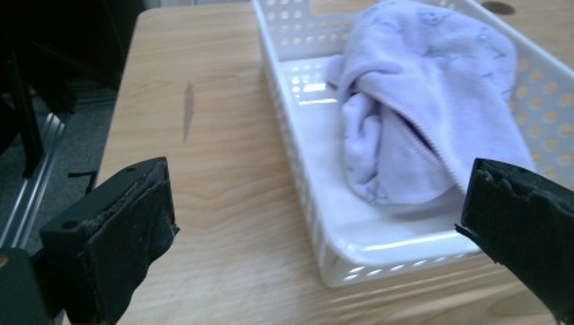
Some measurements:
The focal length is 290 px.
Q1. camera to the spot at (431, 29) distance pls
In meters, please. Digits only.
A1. 0.235

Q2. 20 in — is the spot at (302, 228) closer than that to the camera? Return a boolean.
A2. true

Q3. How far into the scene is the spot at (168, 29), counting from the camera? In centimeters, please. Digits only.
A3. 39.7

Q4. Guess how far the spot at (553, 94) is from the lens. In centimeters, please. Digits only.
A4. 21.7

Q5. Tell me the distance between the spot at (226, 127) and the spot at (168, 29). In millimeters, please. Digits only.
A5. 215

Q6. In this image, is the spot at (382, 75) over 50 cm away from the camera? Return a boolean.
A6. false

